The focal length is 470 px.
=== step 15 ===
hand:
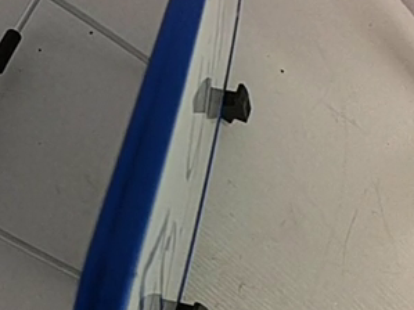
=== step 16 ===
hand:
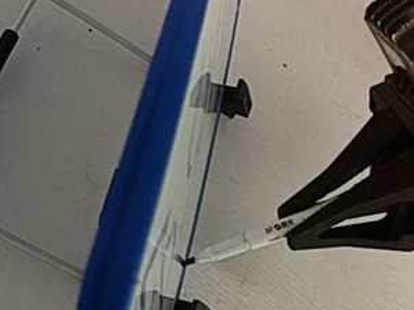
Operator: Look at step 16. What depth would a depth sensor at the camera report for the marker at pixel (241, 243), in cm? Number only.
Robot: 24.5
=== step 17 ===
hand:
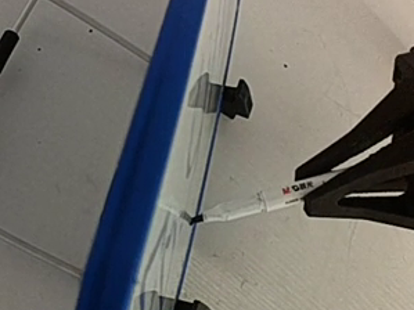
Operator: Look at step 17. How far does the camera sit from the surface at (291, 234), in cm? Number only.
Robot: 34.5
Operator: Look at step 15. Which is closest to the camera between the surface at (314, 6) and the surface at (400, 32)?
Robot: surface at (314, 6)
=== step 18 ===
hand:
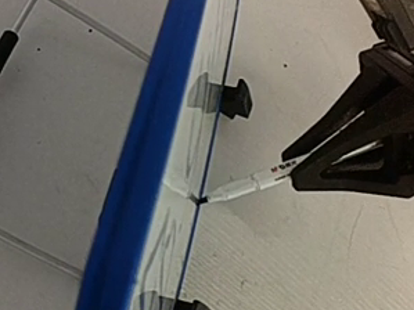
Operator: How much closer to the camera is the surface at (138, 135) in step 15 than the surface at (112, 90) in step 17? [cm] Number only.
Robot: 24.4
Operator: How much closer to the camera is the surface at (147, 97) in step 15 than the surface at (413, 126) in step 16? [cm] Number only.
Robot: 16.6
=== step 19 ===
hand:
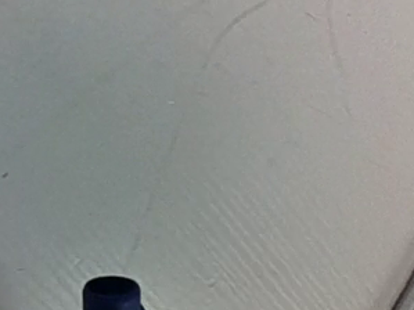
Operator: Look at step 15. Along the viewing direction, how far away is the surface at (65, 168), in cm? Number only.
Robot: 26.6
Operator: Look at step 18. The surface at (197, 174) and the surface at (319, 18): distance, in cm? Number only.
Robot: 26.2
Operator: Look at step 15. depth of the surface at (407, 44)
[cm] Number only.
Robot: 61.8
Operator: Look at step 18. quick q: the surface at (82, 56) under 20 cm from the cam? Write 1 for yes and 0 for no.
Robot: 0
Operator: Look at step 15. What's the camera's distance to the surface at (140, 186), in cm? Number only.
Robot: 5.7
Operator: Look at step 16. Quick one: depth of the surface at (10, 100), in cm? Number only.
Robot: 26.1
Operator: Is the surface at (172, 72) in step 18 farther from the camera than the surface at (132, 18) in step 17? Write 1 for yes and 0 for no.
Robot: 0
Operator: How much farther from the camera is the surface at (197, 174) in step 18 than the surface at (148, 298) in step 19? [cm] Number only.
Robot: 13.4
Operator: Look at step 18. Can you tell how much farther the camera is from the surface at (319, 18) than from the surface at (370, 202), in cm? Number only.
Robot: 6.6
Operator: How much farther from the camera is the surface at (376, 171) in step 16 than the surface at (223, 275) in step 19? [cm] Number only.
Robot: 3.0
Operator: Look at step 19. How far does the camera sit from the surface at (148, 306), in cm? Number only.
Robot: 17.8
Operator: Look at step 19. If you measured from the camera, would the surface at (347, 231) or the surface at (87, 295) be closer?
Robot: surface at (87, 295)
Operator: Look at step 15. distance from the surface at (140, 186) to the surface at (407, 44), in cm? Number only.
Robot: 65.2
